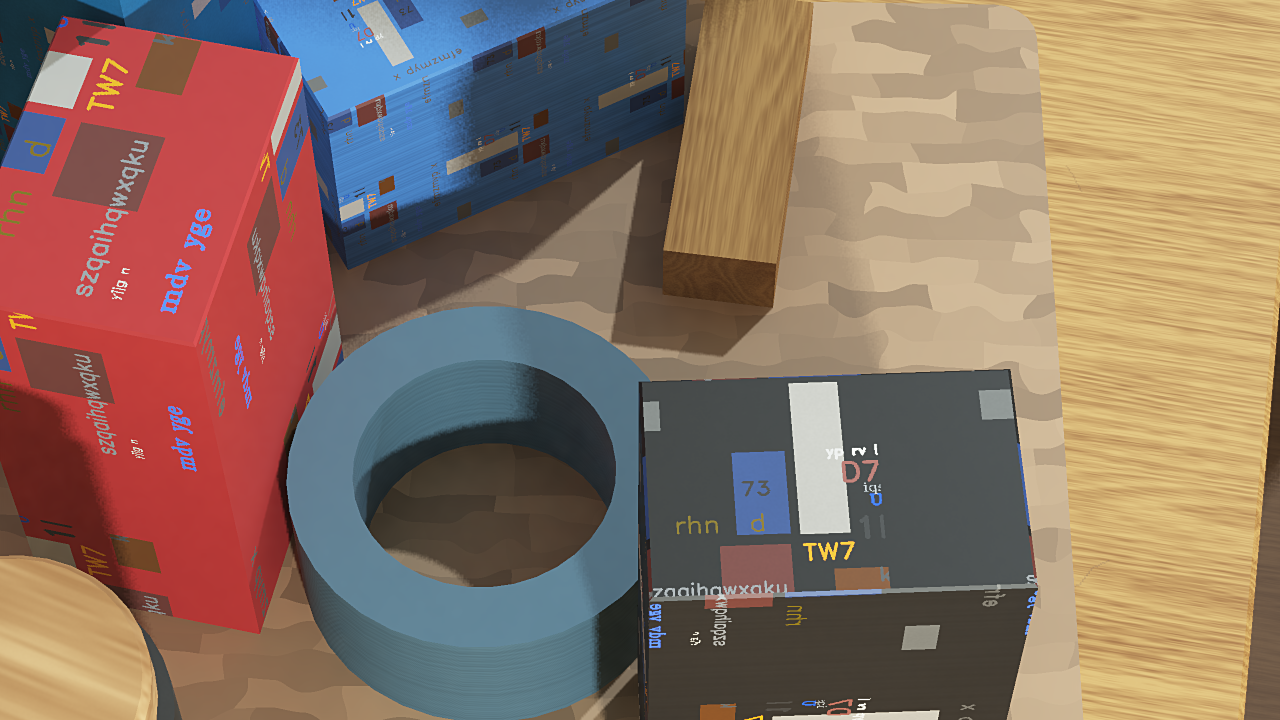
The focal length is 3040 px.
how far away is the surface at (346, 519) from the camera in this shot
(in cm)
86.6 cm
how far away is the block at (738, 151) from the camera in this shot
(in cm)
96.5 cm
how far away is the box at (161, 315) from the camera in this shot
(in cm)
77.1 cm
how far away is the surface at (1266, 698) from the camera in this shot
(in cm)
191.2 cm
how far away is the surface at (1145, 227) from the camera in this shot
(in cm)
98.0 cm
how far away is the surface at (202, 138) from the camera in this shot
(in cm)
80.1 cm
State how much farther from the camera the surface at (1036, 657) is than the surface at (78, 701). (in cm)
17.6 cm
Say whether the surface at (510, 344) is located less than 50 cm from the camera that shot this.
no
